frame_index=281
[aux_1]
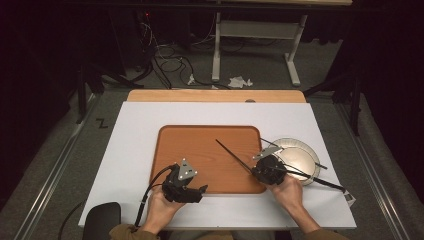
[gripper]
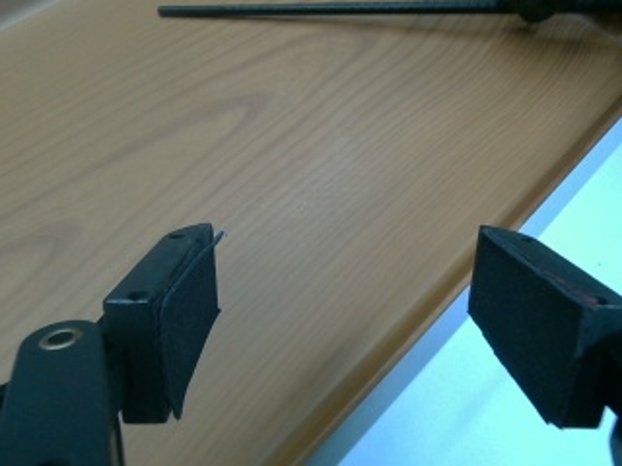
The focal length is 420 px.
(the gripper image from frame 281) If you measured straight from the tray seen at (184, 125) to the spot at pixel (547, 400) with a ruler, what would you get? 6.7in
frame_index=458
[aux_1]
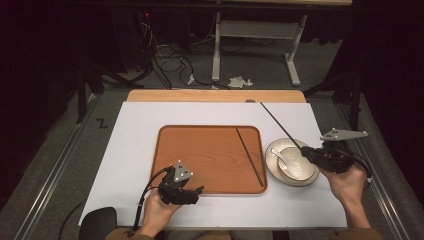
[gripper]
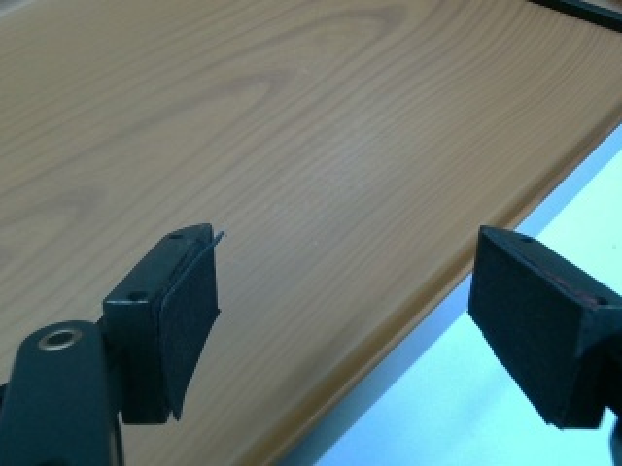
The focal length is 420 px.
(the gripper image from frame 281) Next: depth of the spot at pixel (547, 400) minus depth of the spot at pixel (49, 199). -3.7in
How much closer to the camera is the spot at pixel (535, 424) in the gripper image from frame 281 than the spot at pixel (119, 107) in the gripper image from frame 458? 2.1in
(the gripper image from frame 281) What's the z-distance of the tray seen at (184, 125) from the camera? 7.5in
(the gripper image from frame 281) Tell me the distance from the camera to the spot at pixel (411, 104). 7.7in
